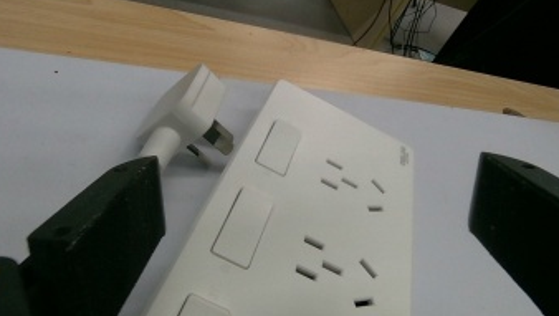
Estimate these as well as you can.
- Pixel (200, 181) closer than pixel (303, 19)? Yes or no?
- yes
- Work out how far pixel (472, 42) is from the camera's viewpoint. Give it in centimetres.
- 133.7 centimeters
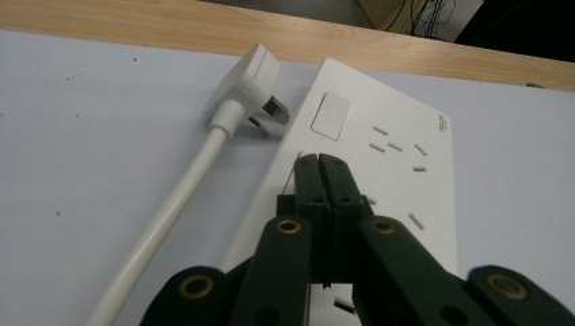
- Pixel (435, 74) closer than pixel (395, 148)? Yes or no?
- no
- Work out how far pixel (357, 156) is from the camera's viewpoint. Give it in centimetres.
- 13.6 centimeters
